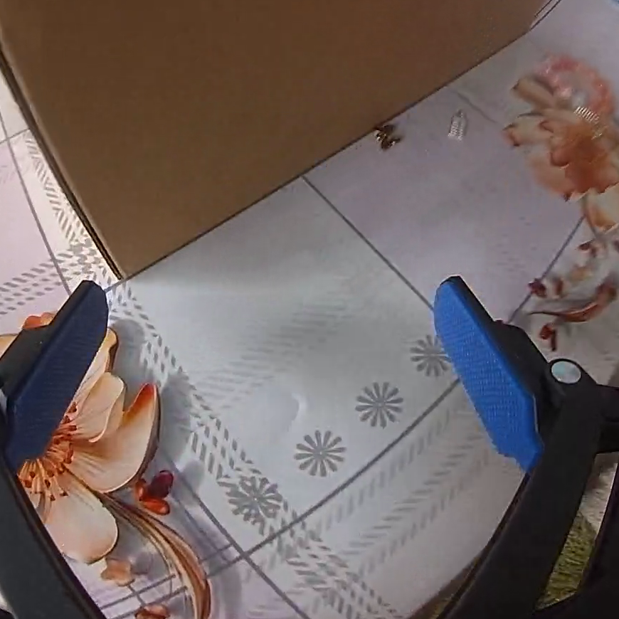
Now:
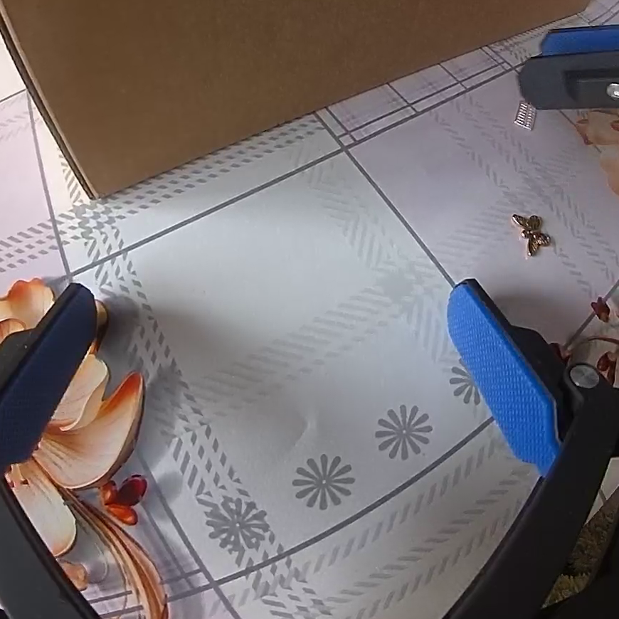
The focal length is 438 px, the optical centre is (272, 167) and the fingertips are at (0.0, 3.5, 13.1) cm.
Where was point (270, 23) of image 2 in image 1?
[264, 102]
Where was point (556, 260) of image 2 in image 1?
[495, 250]
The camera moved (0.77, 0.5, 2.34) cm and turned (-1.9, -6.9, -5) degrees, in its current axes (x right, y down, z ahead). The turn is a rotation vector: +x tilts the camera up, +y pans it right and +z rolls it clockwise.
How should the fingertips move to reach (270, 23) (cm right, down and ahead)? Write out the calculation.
In image 1: (264, 102)
Lens distortion: too large to triangulate
Estimated depth ~ 11.6 cm
Right of the camera ~ -0.1 cm
Down from the camera ~ -4.0 cm
Offset = (right, down, depth) - fingertips = (-0.1, -4.0, 11.6) - (0.0, 3.5, 13.1) = (-0.1, -7.5, -1.5) cm
If I closed now, would that point be between the fingertips? no
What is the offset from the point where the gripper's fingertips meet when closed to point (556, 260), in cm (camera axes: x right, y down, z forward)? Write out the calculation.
In image 1: (495, 250)
Lens distortion: too large to triangulate
Estimated depth ~ 12.3 cm
Right of the camera ~ 9.6 cm
Down from the camera ~ 3.1 cm
Offset = (right, down, depth) - fingertips = (9.6, 3.1, 12.3) - (0.0, 3.5, 13.1) = (9.6, -0.4, -0.8) cm
If I closed now, would that point be between the fingertips? no
